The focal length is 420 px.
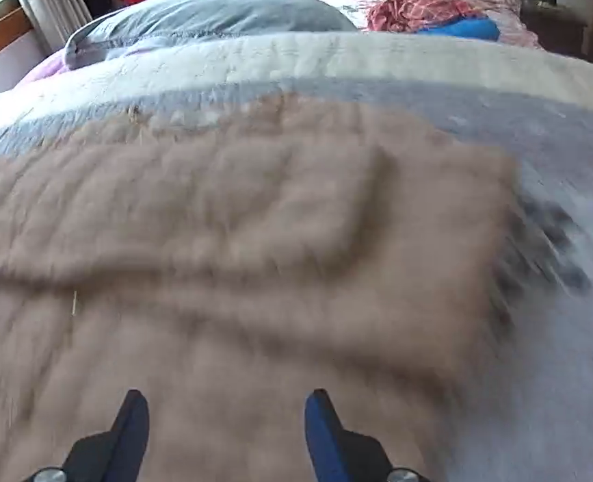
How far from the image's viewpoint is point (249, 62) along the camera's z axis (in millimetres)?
544

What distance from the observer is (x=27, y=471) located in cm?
16.8

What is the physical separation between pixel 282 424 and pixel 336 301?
0.245ft

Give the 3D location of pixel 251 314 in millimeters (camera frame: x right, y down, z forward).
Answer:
(-25, 41, 230)

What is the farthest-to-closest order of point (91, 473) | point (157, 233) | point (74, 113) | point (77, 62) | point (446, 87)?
point (77, 62) > point (74, 113) > point (446, 87) > point (157, 233) > point (91, 473)

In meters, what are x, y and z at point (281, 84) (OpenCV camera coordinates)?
(-0.013, -0.184, 0.471)

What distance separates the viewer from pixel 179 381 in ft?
0.67

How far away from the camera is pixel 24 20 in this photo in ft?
4.88

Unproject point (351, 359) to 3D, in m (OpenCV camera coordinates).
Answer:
(0.029, 0.058, 0.203)

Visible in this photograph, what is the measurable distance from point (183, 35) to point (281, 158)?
0.72 m

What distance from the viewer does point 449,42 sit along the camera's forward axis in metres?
0.54

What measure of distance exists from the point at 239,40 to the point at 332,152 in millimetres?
414

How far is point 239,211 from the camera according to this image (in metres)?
0.29

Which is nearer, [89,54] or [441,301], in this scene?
[441,301]

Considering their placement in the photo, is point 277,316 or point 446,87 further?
point 446,87

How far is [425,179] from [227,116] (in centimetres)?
21.7

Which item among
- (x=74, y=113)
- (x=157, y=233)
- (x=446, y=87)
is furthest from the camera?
(x=74, y=113)

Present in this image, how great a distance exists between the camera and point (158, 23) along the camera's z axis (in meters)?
0.90

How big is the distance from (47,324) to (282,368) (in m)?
0.16

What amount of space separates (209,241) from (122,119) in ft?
0.79

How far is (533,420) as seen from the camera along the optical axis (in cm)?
19.0

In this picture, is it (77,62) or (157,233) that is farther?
(77,62)

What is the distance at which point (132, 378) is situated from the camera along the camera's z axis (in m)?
0.21
